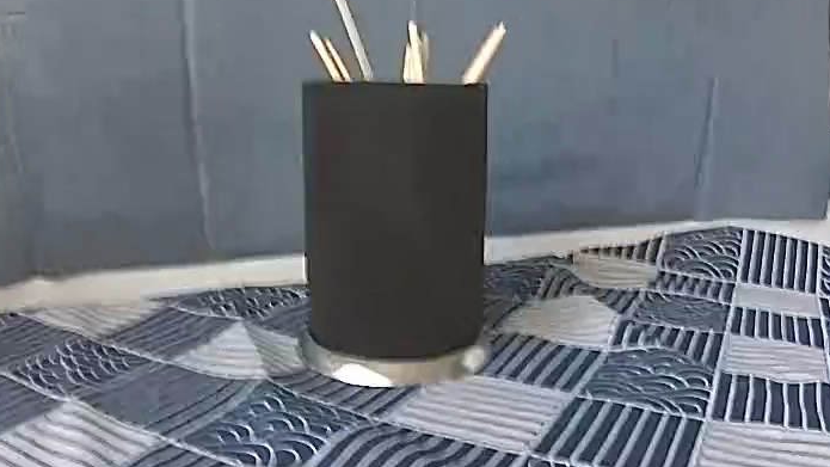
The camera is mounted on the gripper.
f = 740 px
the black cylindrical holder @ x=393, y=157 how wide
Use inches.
About 3.8in.

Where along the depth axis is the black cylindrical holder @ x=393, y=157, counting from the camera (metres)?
0.363m.

